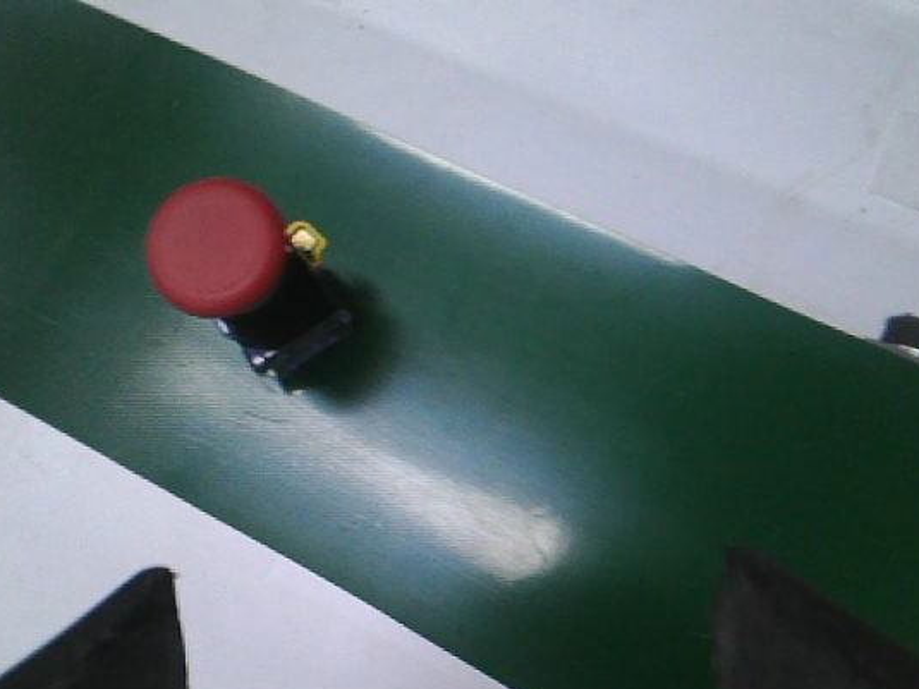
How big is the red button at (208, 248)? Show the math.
Real span ≈ 3.3 cm
Opposite edges: (146, 248), (286, 248)
Span in pixels = 286 - 146 = 140 px
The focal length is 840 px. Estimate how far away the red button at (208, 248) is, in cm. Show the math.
Depth = focal length × real span / span in pixels = 840 × 3.3 / 140 = 19.8 cm
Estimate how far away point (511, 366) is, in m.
0.275
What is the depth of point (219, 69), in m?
0.309
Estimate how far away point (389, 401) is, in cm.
27.8
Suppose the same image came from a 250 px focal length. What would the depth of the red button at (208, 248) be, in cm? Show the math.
Depth = focal length × real span / span in pixels = 250 × 3.3 / 140 = 5.9 cm
